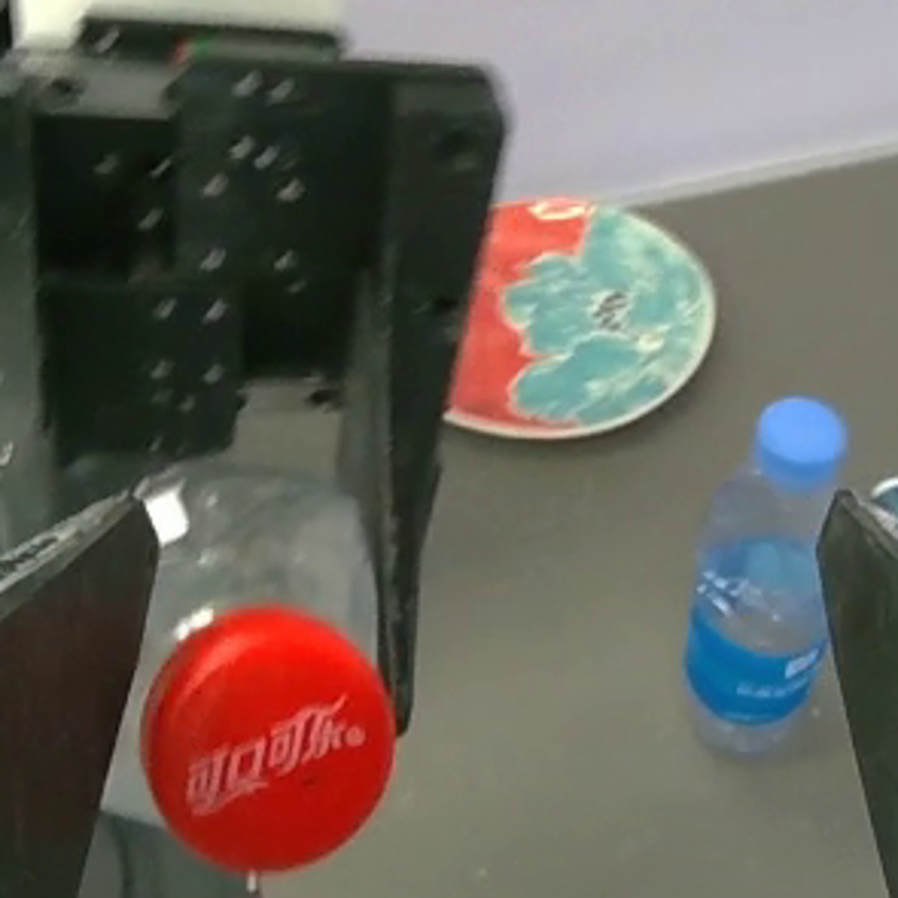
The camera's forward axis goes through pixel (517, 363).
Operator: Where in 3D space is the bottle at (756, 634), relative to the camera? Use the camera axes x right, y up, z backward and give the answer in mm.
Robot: (101, -115, -504)
